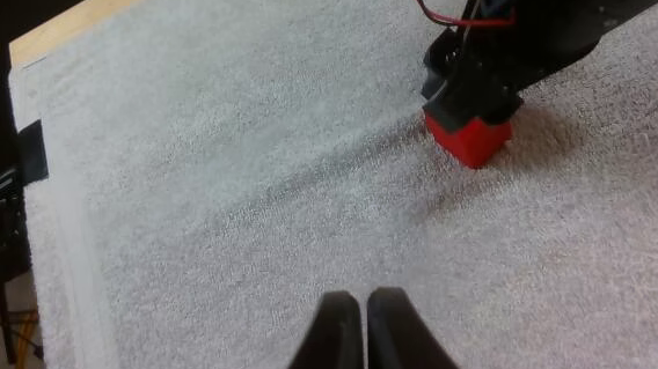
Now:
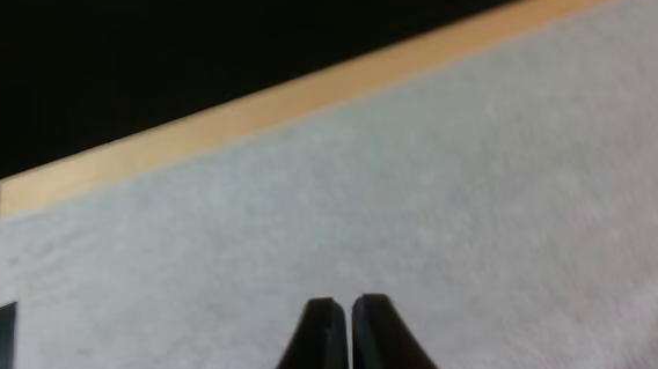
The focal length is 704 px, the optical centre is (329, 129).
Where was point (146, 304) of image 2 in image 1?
[141, 96]
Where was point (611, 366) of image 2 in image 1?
hidden
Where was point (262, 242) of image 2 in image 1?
[224, 34]
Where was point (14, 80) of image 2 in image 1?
out of view
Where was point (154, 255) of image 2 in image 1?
[141, 63]
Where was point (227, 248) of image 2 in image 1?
[198, 44]
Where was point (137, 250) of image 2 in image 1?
[127, 63]
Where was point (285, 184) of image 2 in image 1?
out of view
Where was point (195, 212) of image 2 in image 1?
[168, 26]
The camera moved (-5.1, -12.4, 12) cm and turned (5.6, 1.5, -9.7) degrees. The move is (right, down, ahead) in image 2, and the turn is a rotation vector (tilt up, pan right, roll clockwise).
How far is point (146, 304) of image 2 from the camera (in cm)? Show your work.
In image 1: (141, 96)
Lens distortion: small
Without the rotation = (141, 96) rotated by (-5.6, -1.5, 9.7) degrees = (124, 132)
Shift in y = 132 - 304 = -172 px
Pixels from centre = 132 - 129 = 3 px
Depth = (focal length × move down - pixels from centre × move ahead) / shift = (704 × (-12.4) - 3 × 12) / (-172) = (-8729.6 - 36) / (-172) = -8765.6 / (-172) = 51.0 cm
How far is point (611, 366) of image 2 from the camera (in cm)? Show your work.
In image 1: hidden, so can't triangulate
Estimated depth ≈ 41.2 cm
